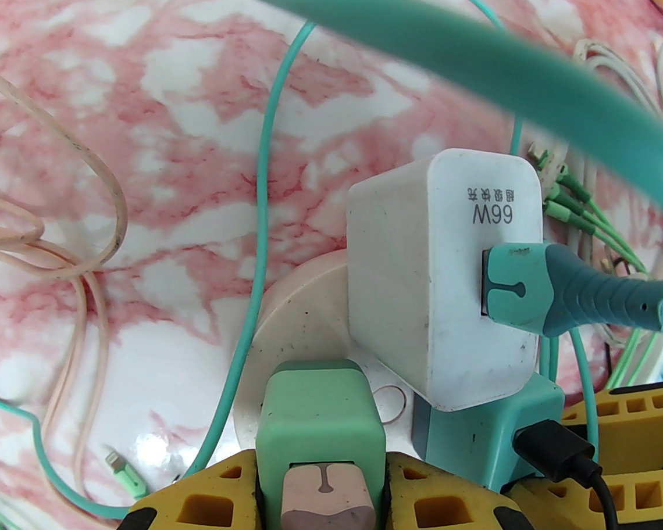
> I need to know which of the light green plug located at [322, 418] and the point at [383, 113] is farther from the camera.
The point at [383, 113].
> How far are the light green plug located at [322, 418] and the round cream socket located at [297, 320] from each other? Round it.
2 inches.
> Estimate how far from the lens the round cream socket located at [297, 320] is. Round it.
4 inches.
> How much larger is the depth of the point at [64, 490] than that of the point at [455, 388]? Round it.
2 inches.
